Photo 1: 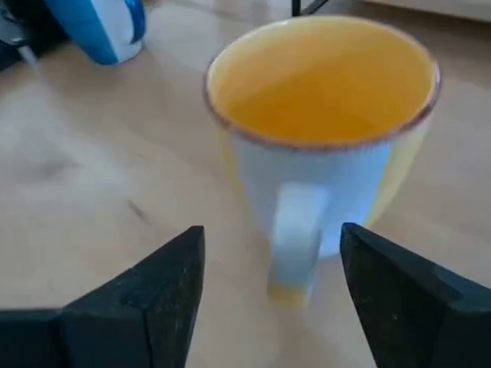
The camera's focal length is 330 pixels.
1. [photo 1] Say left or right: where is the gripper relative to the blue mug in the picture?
right
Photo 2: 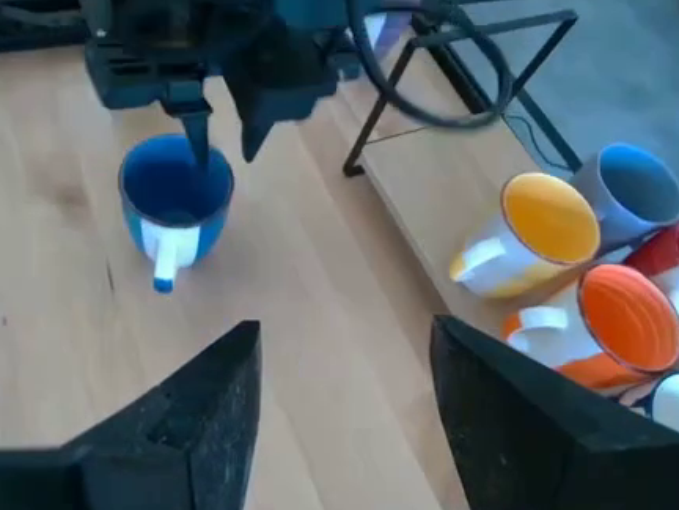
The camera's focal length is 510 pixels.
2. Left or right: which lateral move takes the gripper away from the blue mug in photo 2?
right
